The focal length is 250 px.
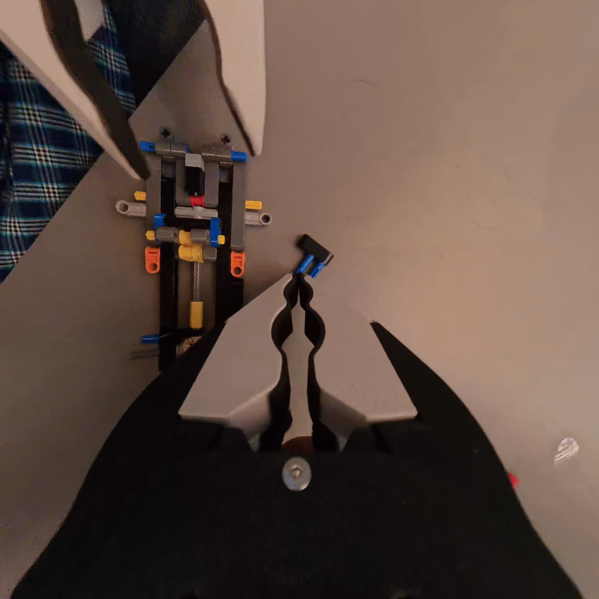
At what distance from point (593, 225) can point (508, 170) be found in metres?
0.071

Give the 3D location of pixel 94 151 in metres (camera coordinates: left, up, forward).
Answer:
(0.134, 0.097, 0.165)

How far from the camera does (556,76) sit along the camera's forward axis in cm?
16.3

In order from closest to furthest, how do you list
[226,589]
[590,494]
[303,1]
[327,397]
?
[226,589], [327,397], [303,1], [590,494]

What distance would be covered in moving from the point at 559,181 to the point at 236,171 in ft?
0.695

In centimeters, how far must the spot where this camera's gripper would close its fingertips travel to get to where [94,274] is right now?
12.7

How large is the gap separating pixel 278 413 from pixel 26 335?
0.179 m

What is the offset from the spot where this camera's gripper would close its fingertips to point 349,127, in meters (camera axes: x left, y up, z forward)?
(-0.031, 0.093, 0.005)

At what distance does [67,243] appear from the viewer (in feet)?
0.499

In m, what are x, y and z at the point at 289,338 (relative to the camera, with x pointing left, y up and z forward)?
(0.006, -0.026, 0.165)

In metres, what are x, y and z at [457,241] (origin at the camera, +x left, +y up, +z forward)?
(-0.105, 0.039, 0.167)

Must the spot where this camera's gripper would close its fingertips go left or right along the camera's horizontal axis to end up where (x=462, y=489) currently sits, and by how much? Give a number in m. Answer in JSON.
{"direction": "right", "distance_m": 0.032}

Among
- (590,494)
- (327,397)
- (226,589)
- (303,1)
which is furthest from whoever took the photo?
(590,494)

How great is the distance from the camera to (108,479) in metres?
0.052

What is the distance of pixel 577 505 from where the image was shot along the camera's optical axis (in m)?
0.183

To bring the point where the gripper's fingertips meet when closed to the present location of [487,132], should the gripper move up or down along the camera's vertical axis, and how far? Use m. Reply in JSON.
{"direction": "up", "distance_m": 0.094}

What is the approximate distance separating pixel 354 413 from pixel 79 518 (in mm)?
59

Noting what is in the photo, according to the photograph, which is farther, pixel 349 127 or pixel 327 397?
pixel 349 127

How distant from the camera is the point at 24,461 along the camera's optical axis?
158mm

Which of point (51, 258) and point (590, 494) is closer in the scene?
point (51, 258)

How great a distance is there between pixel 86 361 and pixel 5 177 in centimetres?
11.9

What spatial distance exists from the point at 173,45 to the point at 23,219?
0.142 m

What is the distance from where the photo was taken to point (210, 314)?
6.31 inches

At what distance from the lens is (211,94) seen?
152 millimetres

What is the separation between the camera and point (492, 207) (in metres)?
0.167

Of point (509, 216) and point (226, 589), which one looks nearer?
point (226, 589)

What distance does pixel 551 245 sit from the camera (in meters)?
0.170
